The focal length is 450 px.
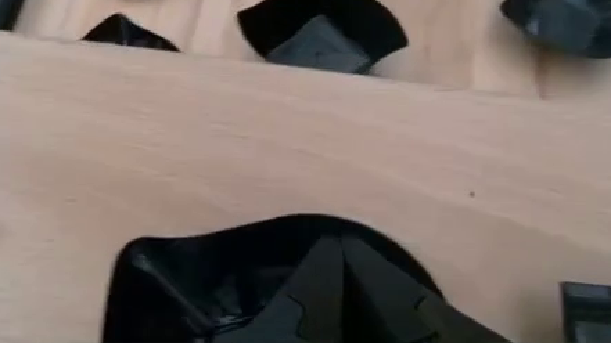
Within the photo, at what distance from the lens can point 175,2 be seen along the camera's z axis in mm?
343

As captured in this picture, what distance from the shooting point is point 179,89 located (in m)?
0.153

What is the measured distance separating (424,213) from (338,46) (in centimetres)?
21.7

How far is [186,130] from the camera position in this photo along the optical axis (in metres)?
0.148

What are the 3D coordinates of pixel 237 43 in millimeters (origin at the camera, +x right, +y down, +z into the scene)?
(-50, -94, 331)

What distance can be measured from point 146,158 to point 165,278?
45 mm

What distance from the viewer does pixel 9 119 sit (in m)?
0.147

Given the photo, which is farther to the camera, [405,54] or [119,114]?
[405,54]

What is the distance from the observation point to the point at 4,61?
0.155m

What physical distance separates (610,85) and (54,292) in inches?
14.50

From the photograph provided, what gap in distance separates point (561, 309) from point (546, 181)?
0.042 metres

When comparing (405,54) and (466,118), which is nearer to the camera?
(466,118)

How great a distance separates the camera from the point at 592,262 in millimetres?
136

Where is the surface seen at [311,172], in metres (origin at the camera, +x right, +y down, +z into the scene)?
(0.002, 0.000, 0.144)

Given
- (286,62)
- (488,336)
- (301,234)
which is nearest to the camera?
(488,336)

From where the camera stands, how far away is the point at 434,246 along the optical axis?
0.137 m

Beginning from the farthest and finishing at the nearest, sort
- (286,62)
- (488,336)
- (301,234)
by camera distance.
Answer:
1. (286,62)
2. (301,234)
3. (488,336)

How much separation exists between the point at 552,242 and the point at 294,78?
0.321 feet

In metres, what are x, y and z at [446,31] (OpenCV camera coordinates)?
(0.106, -0.105, 0.339)

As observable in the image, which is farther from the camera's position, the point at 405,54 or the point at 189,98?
the point at 405,54

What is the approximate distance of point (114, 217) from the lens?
5.41 inches

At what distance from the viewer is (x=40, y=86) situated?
0.498ft

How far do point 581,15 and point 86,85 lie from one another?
1.078ft
